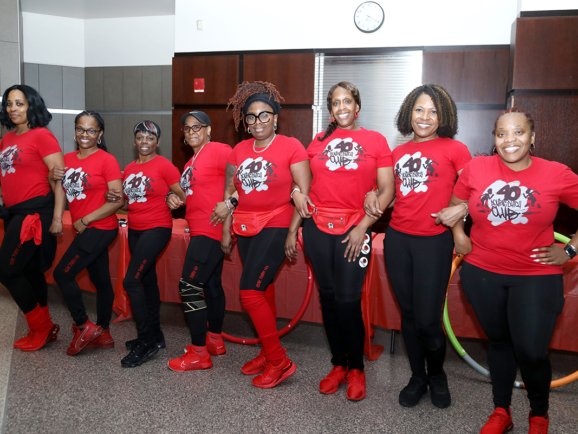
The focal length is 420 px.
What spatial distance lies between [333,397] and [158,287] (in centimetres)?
163

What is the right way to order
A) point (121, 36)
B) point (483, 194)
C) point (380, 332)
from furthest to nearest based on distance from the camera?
1. point (121, 36)
2. point (380, 332)
3. point (483, 194)

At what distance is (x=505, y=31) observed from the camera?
13.4 feet

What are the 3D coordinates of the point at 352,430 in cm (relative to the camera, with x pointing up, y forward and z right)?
(-108, 209, 32)

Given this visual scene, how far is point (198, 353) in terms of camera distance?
271cm

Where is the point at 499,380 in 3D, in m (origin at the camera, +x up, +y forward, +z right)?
(-0.78, 1.98, 1.01)

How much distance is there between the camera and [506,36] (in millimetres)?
4069

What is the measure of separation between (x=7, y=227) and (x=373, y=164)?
8.19 ft

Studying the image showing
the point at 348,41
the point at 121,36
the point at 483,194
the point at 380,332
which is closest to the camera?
the point at 483,194

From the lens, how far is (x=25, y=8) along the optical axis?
19.0ft

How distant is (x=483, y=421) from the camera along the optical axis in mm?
2168

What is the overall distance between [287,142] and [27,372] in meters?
2.20

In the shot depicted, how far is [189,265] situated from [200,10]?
3581 millimetres

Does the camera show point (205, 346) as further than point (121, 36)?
No

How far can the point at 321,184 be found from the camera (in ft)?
7.27

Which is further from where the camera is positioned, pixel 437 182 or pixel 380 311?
pixel 380 311

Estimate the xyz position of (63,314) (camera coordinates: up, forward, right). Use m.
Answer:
(-0.87, 3.72, -2.00)

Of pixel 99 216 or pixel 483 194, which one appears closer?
pixel 483 194

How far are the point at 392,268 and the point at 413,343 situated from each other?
0.45 meters

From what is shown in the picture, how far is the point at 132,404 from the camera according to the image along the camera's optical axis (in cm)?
231

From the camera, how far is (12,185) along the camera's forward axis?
113 inches

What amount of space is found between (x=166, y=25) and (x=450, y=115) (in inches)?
200

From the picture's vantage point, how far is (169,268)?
3.53 metres
